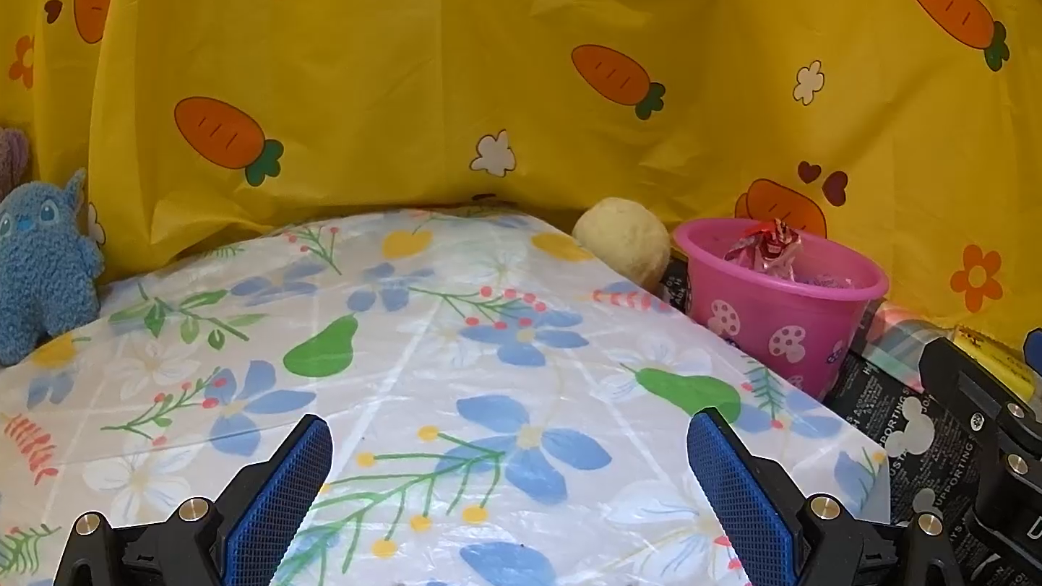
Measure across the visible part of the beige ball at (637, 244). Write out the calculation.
Actual size ≈ 13.1 cm
Opposite edges: (590, 208), (666, 267)
Apparent size = √((666 - 590)² + (267 - 208)²) = 96 px
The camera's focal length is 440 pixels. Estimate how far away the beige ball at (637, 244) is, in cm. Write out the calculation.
Distance = focal length × actual size / apparent size = 440 × 13.1 / 96 = 60.0 cm
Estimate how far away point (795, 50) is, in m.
0.461
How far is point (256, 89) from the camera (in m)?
0.432
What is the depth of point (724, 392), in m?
0.304
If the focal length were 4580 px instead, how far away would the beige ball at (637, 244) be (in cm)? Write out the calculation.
Distance = focal length × actual size / apparent size = 4580 × 13.1 / 96 = 625.0 cm
